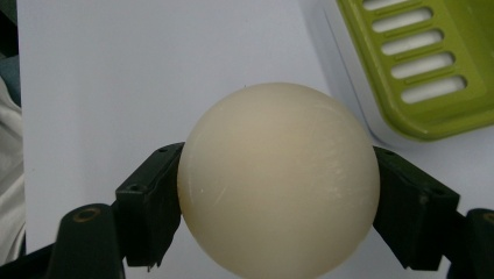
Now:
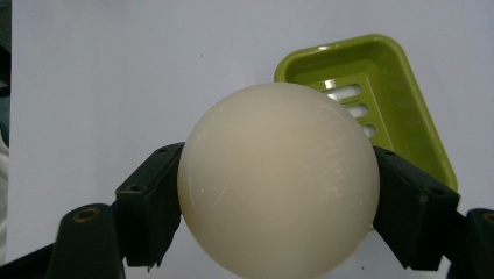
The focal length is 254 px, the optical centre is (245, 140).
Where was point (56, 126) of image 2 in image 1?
[72, 59]
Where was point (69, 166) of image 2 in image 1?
[89, 101]
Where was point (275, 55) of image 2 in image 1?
out of view
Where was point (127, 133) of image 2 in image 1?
[153, 62]
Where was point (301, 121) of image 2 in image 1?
moved
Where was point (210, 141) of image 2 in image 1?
moved
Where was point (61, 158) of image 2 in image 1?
[79, 93]
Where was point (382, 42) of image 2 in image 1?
out of view
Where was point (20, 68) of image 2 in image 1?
out of view
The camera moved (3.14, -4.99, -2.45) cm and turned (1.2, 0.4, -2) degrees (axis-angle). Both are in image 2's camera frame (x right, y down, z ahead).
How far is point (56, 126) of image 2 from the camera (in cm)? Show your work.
Match in image 1: (72, 59)
Lens distortion: small
Corrected for the turn = (72, 59) rotated by (-1.2, -0.4, 2) degrees = (73, 58)
Disparity in y = 58 - 126 = -68 px
Pixels from centre = 58 - 140 = -82 px
Depth = (focal length * move down - pixels from centre * move ahead) / disparity = (254 * (-4.99) - (-82) * (-2.45)) / (-68) = (-1267.46 - 200.9) / (-68) = -1468.36 / (-68) = 21.6 cm
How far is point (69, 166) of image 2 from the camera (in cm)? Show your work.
Match in image 1: (89, 101)
Lens distortion: small
Corrected for the turn = (89, 101) rotated by (-1.2, -0.4, 2) degrees = (88, 101)
Disparity in y = 101 - 166 = -65 px
Pixels from centre = 101 - 140 = -39 px
Depth = (focal length * move down - pixels from centre * move ahead) / disparity = (254 * (-4.99) - (-39) * (-2.45)) / (-65) = (-1267.46 - 95.55) / (-65) = -1363.01 / (-65) = 21.0 cm
